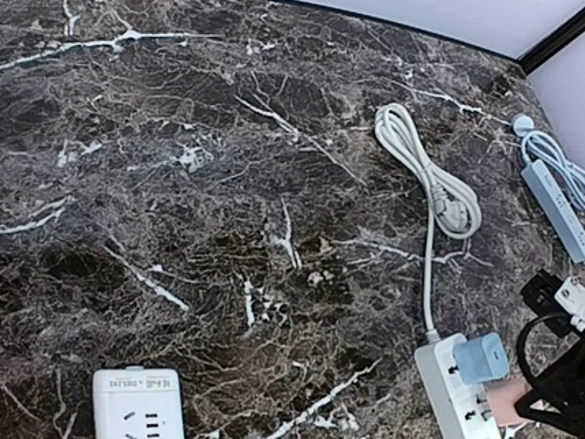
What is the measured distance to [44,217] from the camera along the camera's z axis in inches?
13.47

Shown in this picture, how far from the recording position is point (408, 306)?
46.1 centimetres

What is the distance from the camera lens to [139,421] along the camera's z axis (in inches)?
10.28

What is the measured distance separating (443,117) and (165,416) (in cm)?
53.2

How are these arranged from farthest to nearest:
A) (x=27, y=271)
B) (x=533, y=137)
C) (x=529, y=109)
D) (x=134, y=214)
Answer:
(x=529, y=109), (x=533, y=137), (x=134, y=214), (x=27, y=271)

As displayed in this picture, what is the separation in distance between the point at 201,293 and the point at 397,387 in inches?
8.03

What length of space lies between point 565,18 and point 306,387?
858 mm

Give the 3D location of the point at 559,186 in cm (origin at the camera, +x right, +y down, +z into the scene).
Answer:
(45.4, -6.4, 70.9)

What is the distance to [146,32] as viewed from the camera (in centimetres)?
46.3

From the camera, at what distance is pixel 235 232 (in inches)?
16.21

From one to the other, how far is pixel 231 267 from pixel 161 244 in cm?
6.3

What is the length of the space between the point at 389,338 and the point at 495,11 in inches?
24.70

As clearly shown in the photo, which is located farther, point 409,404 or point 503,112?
point 503,112

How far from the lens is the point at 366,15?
26.60 inches

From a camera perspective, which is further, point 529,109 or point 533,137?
point 529,109

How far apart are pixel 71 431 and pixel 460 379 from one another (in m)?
0.346

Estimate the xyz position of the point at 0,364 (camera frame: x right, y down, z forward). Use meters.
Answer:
(-0.214, 0.100, 0.283)

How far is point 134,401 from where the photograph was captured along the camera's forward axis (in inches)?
10.44

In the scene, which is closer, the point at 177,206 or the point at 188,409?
the point at 188,409

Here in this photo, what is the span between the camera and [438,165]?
57.4 centimetres

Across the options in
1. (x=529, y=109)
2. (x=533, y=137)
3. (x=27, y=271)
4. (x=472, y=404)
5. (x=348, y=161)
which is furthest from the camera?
(x=529, y=109)

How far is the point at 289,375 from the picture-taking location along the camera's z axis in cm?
37.7

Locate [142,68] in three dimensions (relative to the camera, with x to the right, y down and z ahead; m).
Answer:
(-0.151, -0.153, 0.441)
